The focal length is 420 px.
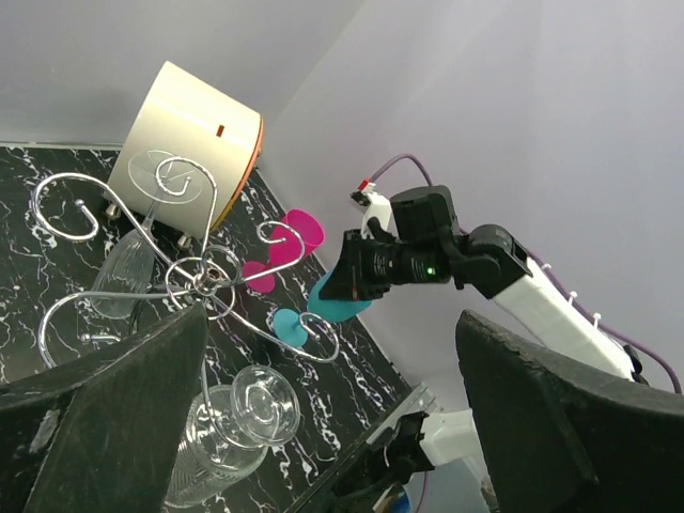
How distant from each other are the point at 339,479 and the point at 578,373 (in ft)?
2.234

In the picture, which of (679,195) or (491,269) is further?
(679,195)

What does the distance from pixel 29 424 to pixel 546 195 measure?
31.58 inches

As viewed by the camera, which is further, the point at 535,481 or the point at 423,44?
the point at 423,44

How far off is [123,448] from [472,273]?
43.4cm

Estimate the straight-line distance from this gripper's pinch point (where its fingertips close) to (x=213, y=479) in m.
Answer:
0.210

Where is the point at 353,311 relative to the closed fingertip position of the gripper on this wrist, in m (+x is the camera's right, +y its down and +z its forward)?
(0.030, 0.059, 0.477)

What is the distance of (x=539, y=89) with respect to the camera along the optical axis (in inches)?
28.04

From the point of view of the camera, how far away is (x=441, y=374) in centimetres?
93.8

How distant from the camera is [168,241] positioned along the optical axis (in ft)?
2.455

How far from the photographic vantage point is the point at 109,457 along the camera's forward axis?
3.36 inches

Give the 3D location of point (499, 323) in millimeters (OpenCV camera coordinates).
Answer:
(330, 127, 833)

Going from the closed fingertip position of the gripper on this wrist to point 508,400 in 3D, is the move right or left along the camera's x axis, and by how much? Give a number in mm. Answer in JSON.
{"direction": "right", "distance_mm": 45}

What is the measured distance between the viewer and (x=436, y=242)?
0.493 meters

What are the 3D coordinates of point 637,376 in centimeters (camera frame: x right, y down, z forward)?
(35.7, 13.8, 48.7)

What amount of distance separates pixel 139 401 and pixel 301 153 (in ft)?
3.286

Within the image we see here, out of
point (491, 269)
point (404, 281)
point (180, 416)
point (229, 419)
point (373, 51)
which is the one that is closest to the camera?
point (180, 416)

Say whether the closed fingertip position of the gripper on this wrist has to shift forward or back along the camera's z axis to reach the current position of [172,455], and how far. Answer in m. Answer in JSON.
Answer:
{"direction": "back", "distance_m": 0.031}

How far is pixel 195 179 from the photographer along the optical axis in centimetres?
61.7

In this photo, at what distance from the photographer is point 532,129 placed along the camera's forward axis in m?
0.728

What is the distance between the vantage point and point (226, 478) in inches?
11.31

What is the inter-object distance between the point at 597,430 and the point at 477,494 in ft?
3.174

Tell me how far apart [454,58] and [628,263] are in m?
0.478

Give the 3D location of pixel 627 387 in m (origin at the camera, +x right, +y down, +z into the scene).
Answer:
(0.056, 0.025, 0.079)

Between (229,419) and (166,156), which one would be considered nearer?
(229,419)

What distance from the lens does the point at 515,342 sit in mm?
105

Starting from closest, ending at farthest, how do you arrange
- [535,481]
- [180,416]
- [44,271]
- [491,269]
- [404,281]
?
[535,481] < [180,416] < [491,269] < [404,281] < [44,271]
